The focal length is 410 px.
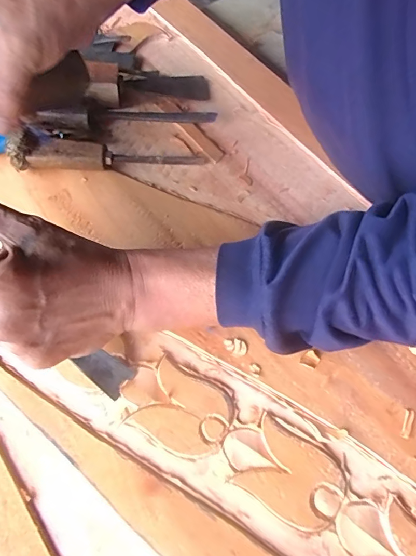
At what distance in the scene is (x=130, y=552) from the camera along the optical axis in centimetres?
29.0

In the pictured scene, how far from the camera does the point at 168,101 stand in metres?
0.432

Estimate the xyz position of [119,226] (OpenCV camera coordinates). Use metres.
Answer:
(-0.081, -0.049, 0.382)

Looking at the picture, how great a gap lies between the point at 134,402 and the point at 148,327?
0.199 feet

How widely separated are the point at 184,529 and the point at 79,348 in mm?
141

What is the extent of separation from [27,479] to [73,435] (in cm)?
4.0

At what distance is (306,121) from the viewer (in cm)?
41.0

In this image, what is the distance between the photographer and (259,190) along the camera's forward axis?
0.394 meters

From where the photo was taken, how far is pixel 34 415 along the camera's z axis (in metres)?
0.324

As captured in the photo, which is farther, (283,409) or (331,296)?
(283,409)

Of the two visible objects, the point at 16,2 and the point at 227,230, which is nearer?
the point at 16,2

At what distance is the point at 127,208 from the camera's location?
388 millimetres

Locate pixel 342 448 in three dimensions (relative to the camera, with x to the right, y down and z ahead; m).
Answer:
(0.099, 0.123, 0.306)

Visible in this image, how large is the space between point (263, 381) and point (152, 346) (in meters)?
0.094

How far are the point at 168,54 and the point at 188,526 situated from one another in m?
0.464

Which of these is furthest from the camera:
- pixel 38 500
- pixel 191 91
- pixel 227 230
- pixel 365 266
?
pixel 191 91

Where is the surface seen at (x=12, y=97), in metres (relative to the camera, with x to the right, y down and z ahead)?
(-0.141, -0.132, 0.297)

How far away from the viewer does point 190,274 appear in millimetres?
290

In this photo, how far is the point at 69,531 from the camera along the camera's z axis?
0.296 m

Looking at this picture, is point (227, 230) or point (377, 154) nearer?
point (377, 154)

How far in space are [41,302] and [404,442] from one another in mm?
271

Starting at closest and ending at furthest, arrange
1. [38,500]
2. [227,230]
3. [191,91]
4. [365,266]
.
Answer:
[365,266] < [38,500] < [227,230] < [191,91]

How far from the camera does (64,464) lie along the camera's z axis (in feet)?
1.027
